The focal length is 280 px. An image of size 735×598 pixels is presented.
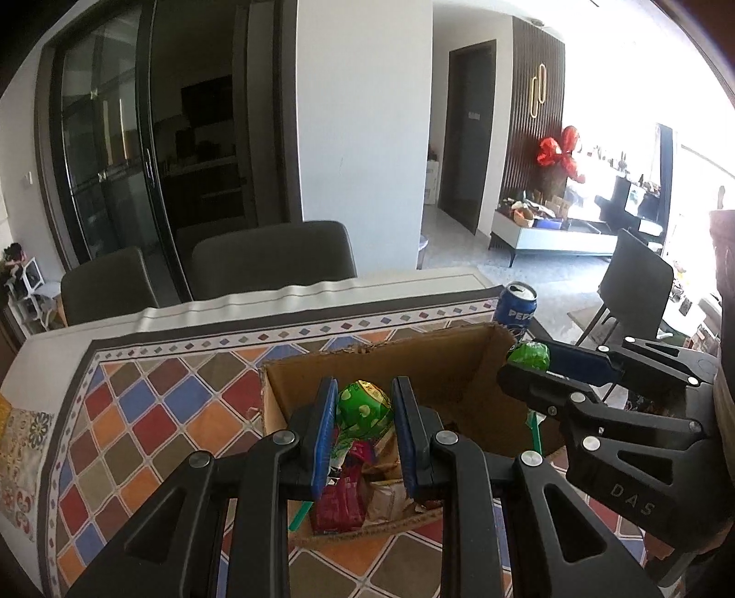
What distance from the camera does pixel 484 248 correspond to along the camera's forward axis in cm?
246.1

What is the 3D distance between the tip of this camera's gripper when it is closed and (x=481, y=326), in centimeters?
17.8

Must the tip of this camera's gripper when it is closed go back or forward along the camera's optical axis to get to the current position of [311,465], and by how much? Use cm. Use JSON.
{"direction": "back", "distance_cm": 6.1}

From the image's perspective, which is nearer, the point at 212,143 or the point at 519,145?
the point at 519,145

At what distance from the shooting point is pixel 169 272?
4.234 ft

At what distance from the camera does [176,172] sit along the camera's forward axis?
7.655 ft

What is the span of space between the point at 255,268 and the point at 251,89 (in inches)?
42.49

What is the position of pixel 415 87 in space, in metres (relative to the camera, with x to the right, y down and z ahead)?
(0.227, -1.002, 0.944)

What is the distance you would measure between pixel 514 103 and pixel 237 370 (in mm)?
2609

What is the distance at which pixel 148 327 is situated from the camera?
473 millimetres

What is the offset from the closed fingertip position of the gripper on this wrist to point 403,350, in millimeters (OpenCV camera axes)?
(35, -2, 120)

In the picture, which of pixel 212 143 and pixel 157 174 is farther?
pixel 212 143

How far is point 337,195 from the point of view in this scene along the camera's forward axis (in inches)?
47.58

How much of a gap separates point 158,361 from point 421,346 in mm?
452

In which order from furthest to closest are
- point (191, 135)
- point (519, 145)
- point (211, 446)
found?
point (191, 135), point (519, 145), point (211, 446)

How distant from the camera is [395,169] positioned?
1187mm

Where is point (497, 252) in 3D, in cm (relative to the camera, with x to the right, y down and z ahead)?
(125.1, -57.1, 240.2)

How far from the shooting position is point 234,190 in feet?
8.686

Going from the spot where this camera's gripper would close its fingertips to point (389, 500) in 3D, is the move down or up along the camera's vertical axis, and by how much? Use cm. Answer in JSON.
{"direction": "down", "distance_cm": 15.1}

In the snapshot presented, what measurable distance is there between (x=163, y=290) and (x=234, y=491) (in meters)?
1.733

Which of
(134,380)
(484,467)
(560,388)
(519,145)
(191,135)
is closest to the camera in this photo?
(484,467)

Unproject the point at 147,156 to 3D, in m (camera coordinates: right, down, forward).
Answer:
(-1.031, -0.747, 0.889)

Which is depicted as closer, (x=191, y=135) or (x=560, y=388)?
(x=560, y=388)

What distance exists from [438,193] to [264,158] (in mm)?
2689

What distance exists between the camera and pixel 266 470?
63 millimetres

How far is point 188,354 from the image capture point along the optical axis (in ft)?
1.390

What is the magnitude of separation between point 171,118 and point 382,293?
3.459 metres
